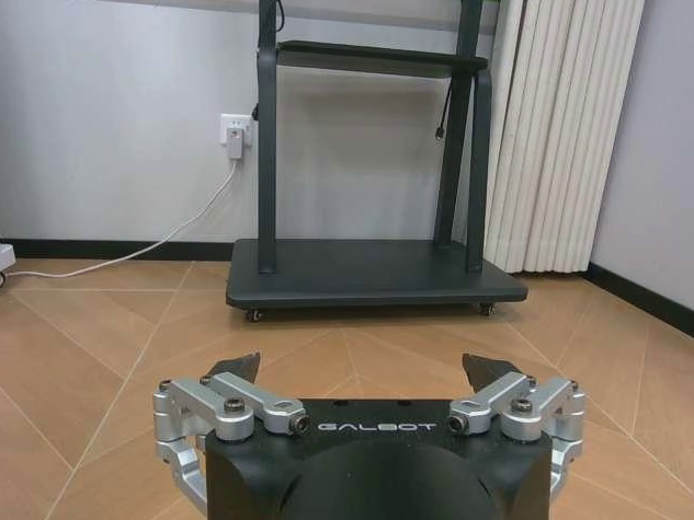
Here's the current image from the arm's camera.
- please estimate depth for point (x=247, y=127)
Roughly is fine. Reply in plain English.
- Point (x=247, y=127) has a depth from the camera of 121 centimetres.
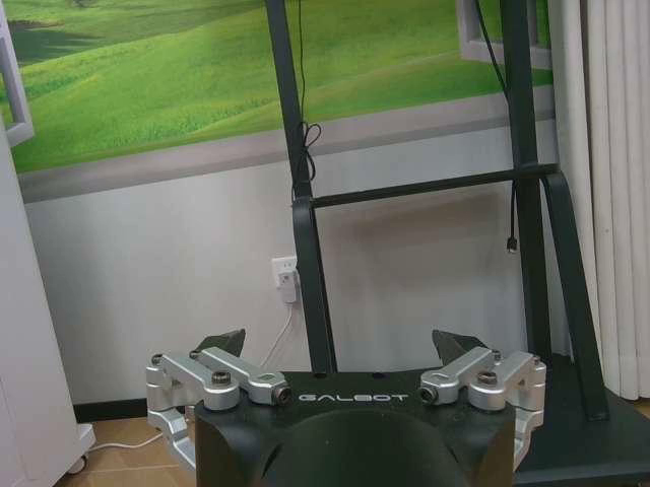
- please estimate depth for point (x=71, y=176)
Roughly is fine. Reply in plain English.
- Point (x=71, y=176) has a depth from the camera of 112 centimetres.
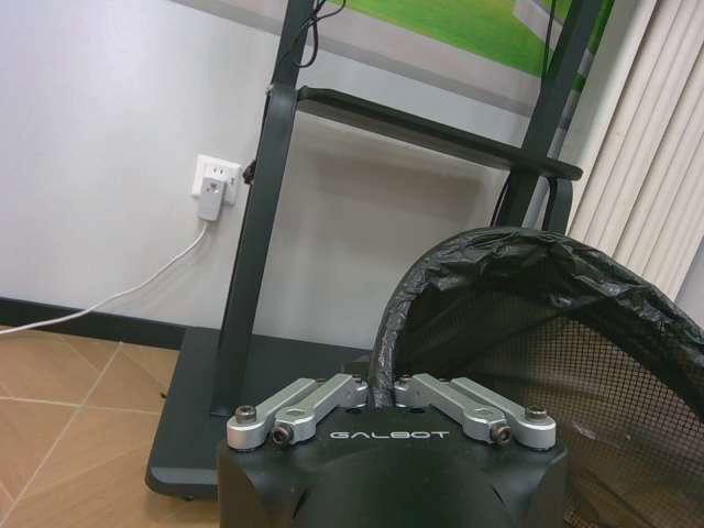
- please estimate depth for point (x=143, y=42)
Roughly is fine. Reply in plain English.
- Point (x=143, y=42) has a depth from the camera of 79 centimetres.
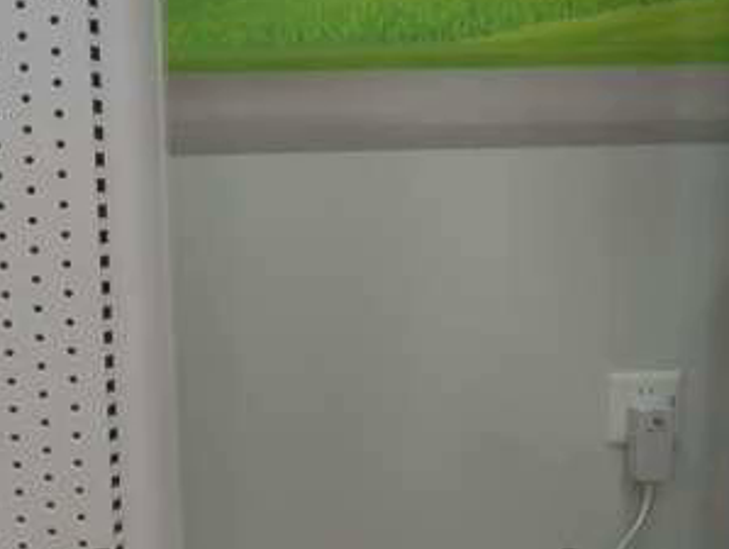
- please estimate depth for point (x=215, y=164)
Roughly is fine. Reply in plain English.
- Point (x=215, y=164) has a depth from the camera of 104 centimetres.
